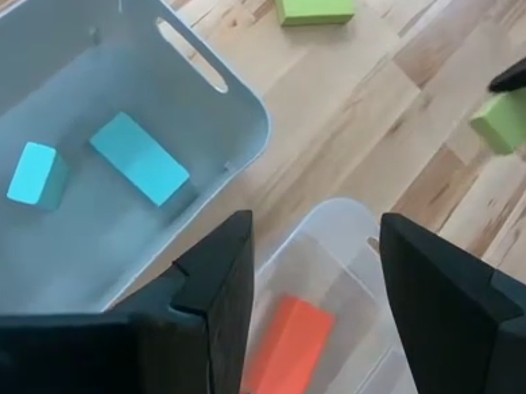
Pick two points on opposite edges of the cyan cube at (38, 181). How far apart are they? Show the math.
Physical size: about 3.1 cm
Edge pixels: (31, 204), (49, 146)
Size in the image = sqrt((49 - 31)^2 + (204 - 146)^2) = 61 px
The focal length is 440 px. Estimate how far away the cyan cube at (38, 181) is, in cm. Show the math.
Distance = focal length * physical size / size in the image = 440 * 3.1 / 61 = 22.4 cm
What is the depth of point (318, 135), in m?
0.341
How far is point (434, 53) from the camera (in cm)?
39.0
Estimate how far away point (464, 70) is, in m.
0.397
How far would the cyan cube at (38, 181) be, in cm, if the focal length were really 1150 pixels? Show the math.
Distance = focal length * physical size / size in the image = 1150 * 3.1 / 61 = 58.4 cm
